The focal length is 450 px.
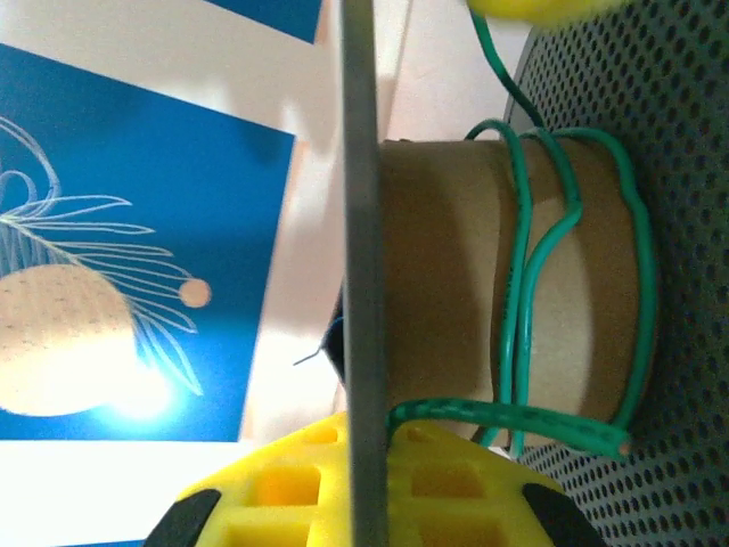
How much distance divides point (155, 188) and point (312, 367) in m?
0.309

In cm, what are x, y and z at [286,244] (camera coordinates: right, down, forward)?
(-10.6, -3.8, 60.3)

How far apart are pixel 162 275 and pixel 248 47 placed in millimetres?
305

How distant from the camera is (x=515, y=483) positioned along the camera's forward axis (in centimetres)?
6.5

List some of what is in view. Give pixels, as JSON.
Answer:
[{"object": "perforated dark flange", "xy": [671, 171]}, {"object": "brown cardboard core", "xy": [444, 274]}, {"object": "green cable", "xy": [524, 296]}]

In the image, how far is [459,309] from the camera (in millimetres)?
97

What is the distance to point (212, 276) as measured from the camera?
56.6 centimetres

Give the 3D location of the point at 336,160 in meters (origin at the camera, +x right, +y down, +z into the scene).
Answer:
(-0.040, -0.156, 0.622)

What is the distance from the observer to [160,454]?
555mm

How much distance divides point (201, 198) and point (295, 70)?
211 millimetres

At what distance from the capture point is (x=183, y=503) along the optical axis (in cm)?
6.2

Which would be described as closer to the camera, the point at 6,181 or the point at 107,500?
the point at 6,181

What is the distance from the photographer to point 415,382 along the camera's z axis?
9.5 cm

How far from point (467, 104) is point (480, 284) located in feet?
1.392

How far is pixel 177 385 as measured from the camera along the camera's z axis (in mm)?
559

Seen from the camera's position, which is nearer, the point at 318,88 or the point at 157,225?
the point at 157,225

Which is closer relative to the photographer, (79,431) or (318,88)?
(79,431)

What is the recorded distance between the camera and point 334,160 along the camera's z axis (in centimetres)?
62.1
